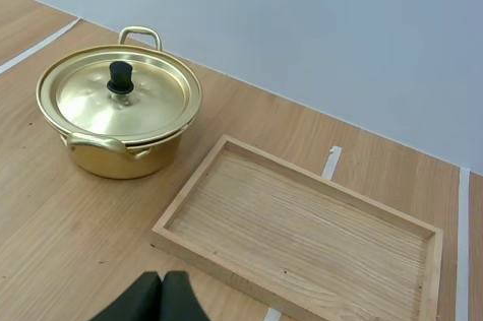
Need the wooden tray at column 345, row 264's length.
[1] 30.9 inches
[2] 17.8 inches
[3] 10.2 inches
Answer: [3]
